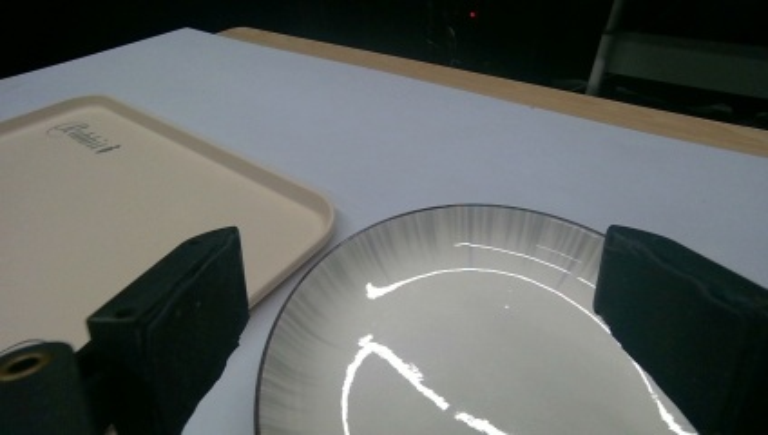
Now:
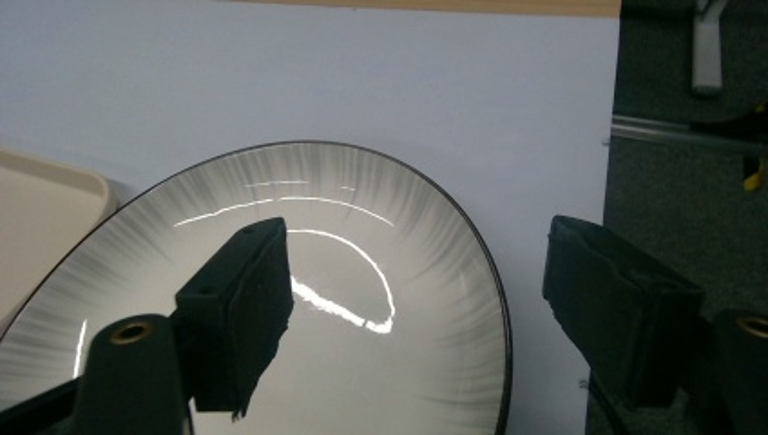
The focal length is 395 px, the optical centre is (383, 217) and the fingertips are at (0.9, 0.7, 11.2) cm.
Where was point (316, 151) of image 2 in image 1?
[540, 222]
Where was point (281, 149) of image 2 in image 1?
[508, 213]
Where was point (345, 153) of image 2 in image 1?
[570, 229]
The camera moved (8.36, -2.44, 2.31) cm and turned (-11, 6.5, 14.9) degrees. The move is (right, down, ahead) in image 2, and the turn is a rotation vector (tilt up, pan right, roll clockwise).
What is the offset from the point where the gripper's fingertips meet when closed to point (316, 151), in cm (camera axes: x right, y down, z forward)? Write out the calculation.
Same point in image 1: (540, 222)
Lens distortion: small
Without the rotation = (540, 222) rotated by (11, -6.5, -14.9) degrees = (480, 113)
Disparity in x = 480 - 316 = 164 px
Pixels from centre = 480 - 383 = 97 px
Depth = (focal length * move right - pixels from centre * move ahead) / disparity = (395 * 8.36 - 97 * 2.31) / 164 = (3302.2 - 224.07) / 164 = 3078.13 / 164 = 18.8 cm
Right of the camera = (x - centre x) * depth / focal length = (316 - 383) * 18.8 / 395 = -3.2 cm
Down from the camera = (y - centre y) * depth / focal length = (151 - 217) * 18.8 / 395 = -3.1 cm
From the fingertips = (right, down, depth) - fingertips = (-3.2, -3.1, 18.8) - (0.9, 0.7, 11.2) = (-4.1, -3.8, 7.6) cm
Would closing now pinch that exact spot? no
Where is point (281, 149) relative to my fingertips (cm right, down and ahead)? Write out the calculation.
Same point in image 1: (508, 213)
Lens distortion: small
Without the rotation = (508, 213) rotated by (11, -6.5, -14.9) degrees = (448, 111)
Disparity in x = 448 - 281 = 167 px
Pixels from centre = 448 - 383 = 65 px
Depth = (focal length * move right - pixels from centre * move ahead) / disparity = (395 * 8.36 - 65 * 2.31) / 167 = (3302.2 - 150.15) / 167 = 3152.05 / 167 = 18.9 cm
Right of the camera = (x - centre x) * depth / focal length = (281 - 383) * 18.9 / 395 = -4.9 cm
Down from the camera = (y - centre y) * depth / focal length = (149 - 217) * 18.9 / 395 = -3.3 cm
From the fingertips = (right, down, depth) - fingertips = (-4.9, -3.3, 18.9) - (0.9, 0.7, 11.2) = (-5.8, -4.0, 7.7) cm
Would closing now pinch that exact spot? no
